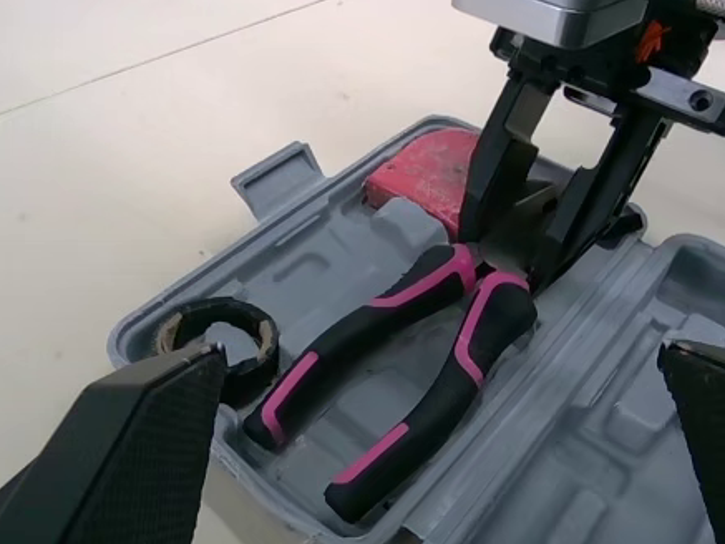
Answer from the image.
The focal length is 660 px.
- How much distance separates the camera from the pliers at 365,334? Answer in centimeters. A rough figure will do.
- That's 22 centimeters.
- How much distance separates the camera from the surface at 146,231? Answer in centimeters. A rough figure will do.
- That's 28 centimeters.
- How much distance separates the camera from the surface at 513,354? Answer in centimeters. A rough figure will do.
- That's 22 centimeters.
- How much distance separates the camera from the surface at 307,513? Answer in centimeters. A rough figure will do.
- That's 19 centimeters.
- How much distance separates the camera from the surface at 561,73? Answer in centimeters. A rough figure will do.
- That's 22 centimeters.
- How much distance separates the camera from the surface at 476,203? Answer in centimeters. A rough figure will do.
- That's 25 centimeters.
